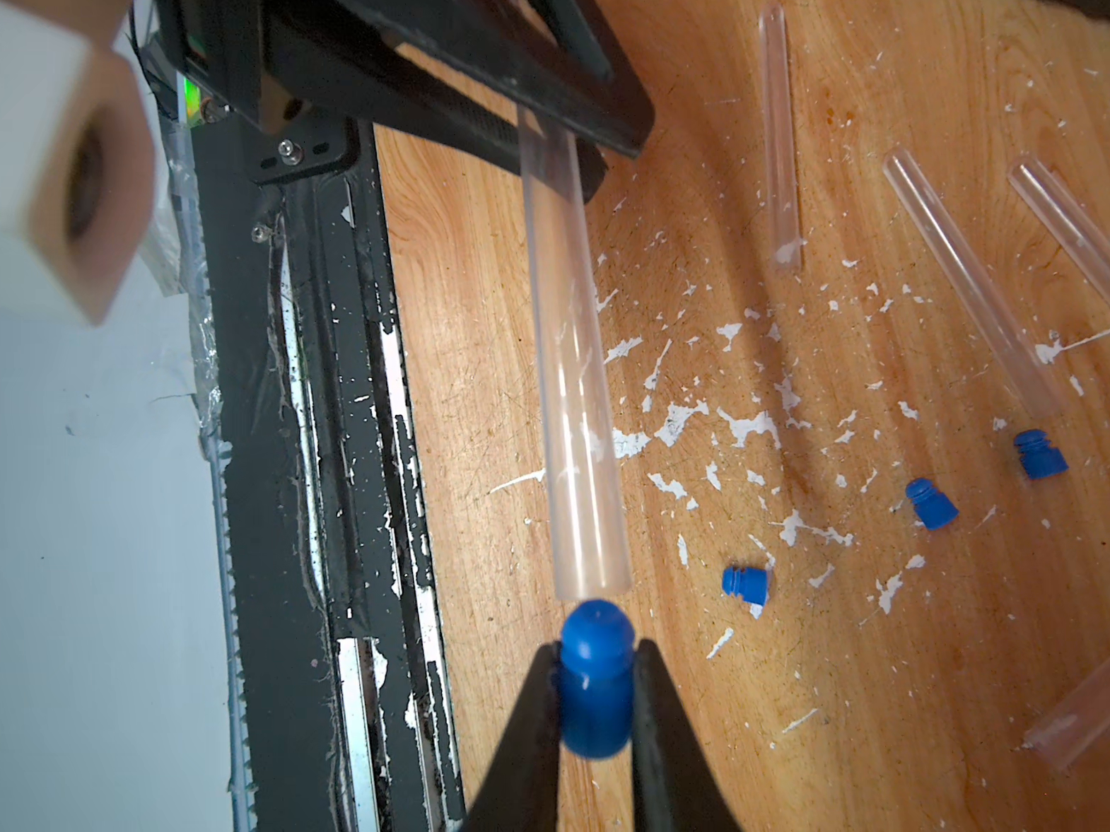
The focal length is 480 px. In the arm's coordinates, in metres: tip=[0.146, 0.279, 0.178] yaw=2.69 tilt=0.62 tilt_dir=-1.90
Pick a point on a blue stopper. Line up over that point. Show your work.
Blue stopper: at (935, 509)
Where the gripper would land: (600, 668)
Error right in the picture ≈ 0.153 m
Error up in the picture ≈ 0.021 m
Picture right, in the arm's axes = (cos(yaw), sin(yaw)) = (cos(2.69), sin(2.69)) = (-0.900, 0.436)
Picture up, in the arm's axes = (-sin(yaw), cos(yaw)) = (-0.436, -0.900)
Move = error right × picture right + error up × picture up = 0.153 × (-0.900, 0.436) + 0.021 × (-0.436, -0.900) = (-0.147, 0.048) m
New position = tip + move = (0.146, 0.279) + (-0.147, 0.048) = (-0.001, 0.327) m
Distance to move = √((-0.147)² + 0.048²) = 0.155 m
Lined up to begin with (within 0.02 m)? 0.155 ≥ 0.02, so no
